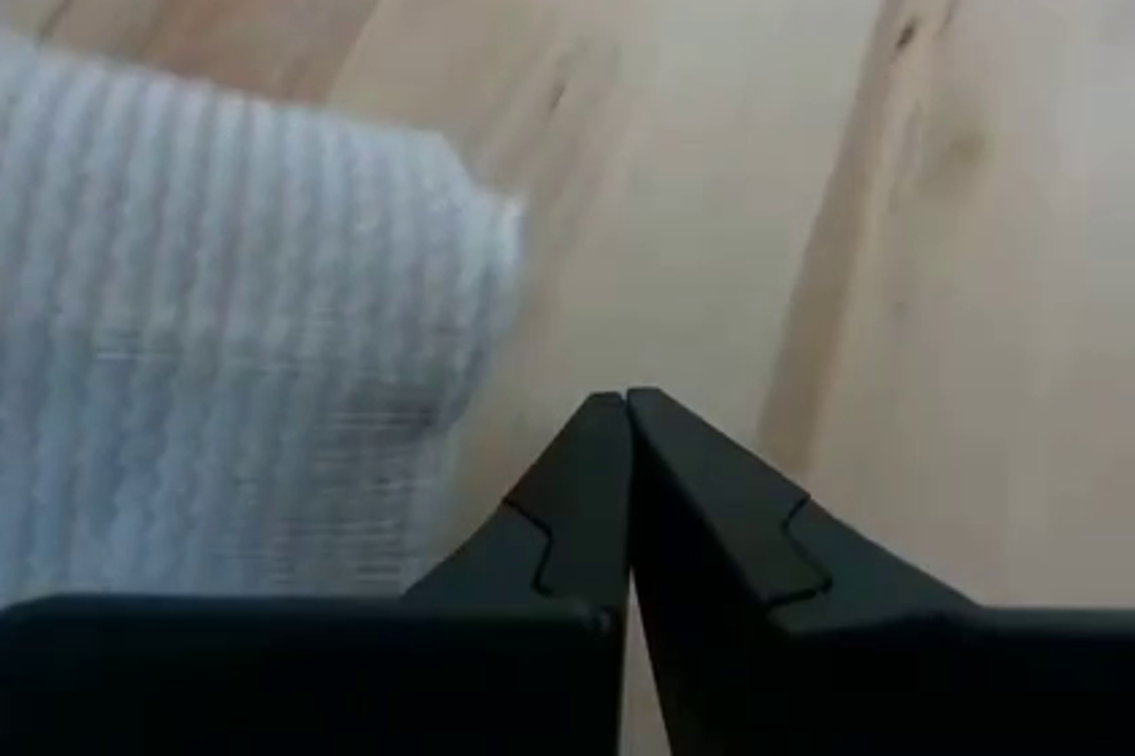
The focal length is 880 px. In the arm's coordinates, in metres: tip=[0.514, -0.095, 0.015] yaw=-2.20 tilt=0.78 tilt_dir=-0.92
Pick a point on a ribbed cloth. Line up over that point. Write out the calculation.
Ribbed cloth: pixel (9, 322)
Going straight down, the gripper lands at: (571, 456)
Error right in the image ≈ -0.071 m
Error up in the image ≈ 0.007 m
Image right, in the arm's axes = (cos(yaw), sin(yaw)) = (cos(-2.20), sin(-2.20)) = (-0.589, -0.808)
Image up, in the arm's axes = (-sin(yaw), cos(yaw)) = (0.808, -0.589)
Move = error right × image right + error up × image up = -0.071 × (-0.589, -0.808) + 0.007 × (0.808, -0.589) = (0.047, 0.053) m
New position = tip + move = (0.514, -0.095) + (0.047, 0.053) = (0.561, -0.042) m
Length of the move = √(0.047² + 0.053²) = 0.071 m
Lined up already (within 0.02 m)? 0.071 ≥ 0.02, so no
